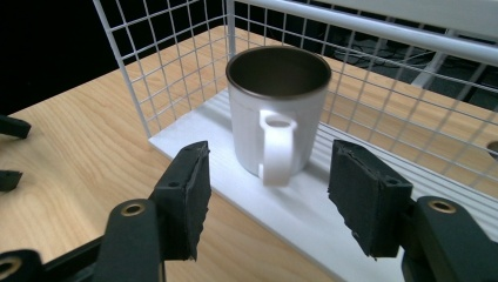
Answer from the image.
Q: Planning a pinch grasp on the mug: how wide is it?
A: Around 78 millimeters across.
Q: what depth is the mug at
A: I'd estimate 263 millimeters.
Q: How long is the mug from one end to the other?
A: Somewhere around 128 millimeters.
